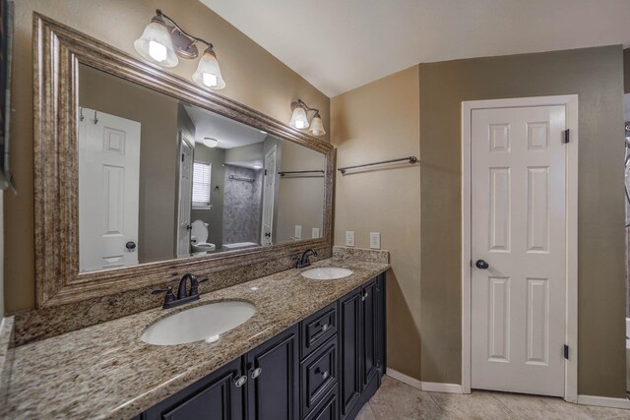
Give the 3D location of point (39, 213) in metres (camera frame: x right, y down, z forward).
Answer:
(-0.91, 0.01, 0.79)

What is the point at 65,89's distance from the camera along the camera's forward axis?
84 centimetres

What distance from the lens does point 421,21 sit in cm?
140

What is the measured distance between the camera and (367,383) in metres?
1.60

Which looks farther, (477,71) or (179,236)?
(477,71)

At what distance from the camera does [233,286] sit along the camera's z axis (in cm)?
135

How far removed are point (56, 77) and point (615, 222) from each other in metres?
2.97

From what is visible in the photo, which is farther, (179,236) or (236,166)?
(236,166)

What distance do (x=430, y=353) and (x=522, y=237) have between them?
105 cm

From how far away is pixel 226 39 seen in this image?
4.56 ft

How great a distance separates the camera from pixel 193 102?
121 centimetres

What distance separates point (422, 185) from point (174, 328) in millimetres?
1733

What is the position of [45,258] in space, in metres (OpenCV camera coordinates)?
(-0.90, 0.16, 0.80)

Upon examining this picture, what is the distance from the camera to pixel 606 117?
1554 mm

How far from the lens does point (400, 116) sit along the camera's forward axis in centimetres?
189

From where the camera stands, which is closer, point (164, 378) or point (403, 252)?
point (164, 378)

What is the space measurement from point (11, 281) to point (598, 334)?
299 centimetres

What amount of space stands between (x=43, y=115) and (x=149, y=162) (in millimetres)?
332

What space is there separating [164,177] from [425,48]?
1810 mm

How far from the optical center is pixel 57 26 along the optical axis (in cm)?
82

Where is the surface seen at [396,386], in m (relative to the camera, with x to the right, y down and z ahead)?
(0.61, 1.32, 1.78)

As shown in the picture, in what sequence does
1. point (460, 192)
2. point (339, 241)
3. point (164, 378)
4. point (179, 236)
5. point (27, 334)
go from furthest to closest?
point (339, 241), point (460, 192), point (179, 236), point (27, 334), point (164, 378)

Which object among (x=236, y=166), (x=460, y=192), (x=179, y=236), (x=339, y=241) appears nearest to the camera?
(x=179, y=236)
